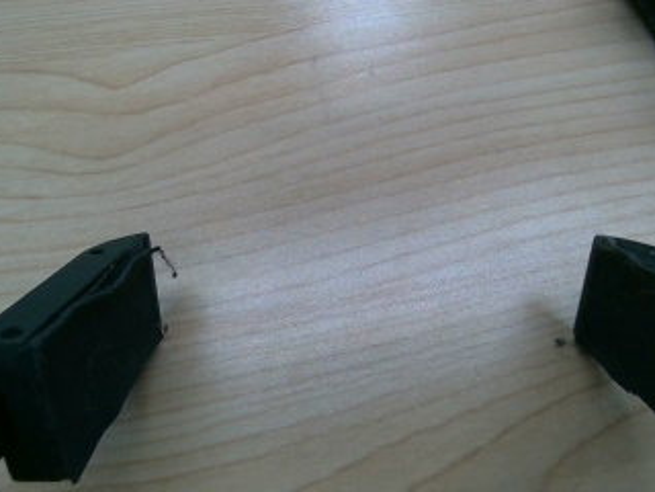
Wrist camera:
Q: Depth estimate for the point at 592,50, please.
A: 5.3 inches
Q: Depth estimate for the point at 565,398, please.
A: 3.6 inches
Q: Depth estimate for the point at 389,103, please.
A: 4.9 inches
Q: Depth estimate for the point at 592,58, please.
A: 5.2 inches
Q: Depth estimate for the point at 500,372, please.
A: 3.7 inches
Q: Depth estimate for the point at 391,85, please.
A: 5.0 inches
